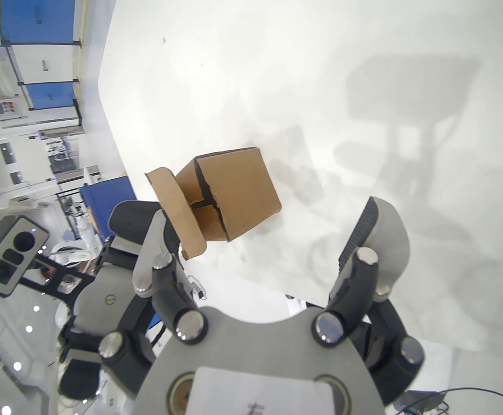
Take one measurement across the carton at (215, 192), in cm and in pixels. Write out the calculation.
Real span ~ 7.8 cm
Opposite edges: (199, 156), (236, 237)
Span in the image = sqrt((236 - 199)**2 + (237 - 156)**2) = 89 px
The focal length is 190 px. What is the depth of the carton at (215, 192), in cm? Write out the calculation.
Distance from the camera = focal length * real span / span in the image = 190 * 7.8 / 89 = 16.7 cm
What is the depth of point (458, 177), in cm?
11.7
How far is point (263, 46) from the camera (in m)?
0.175
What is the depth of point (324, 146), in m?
0.168
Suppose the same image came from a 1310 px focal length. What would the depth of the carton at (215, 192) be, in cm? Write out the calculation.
Distance from the camera = focal length * real span / span in the image = 1310 * 7.8 / 89 = 114.8 cm
